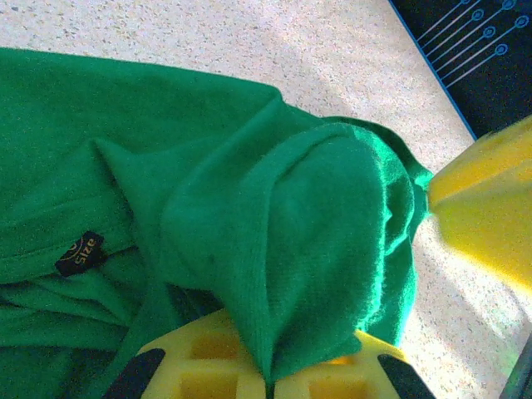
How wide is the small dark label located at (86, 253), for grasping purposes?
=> 0.01 meters.
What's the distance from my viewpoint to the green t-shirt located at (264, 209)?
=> 0.07 meters.
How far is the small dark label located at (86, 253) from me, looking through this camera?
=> 0.13 meters.
